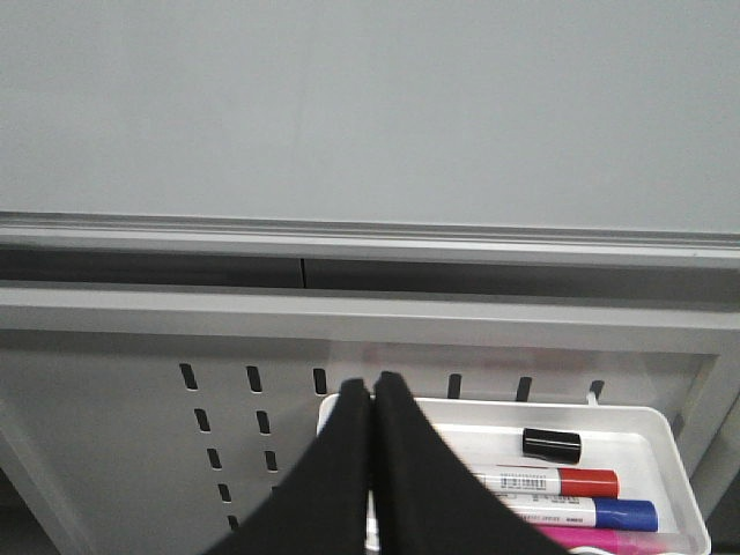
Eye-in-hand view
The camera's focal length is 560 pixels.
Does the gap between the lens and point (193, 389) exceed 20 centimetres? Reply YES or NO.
YES

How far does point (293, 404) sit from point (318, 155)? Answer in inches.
7.0

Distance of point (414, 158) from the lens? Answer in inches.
9.7

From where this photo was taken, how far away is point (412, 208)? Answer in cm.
26.1

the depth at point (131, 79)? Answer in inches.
9.1

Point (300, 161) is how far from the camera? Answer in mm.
249

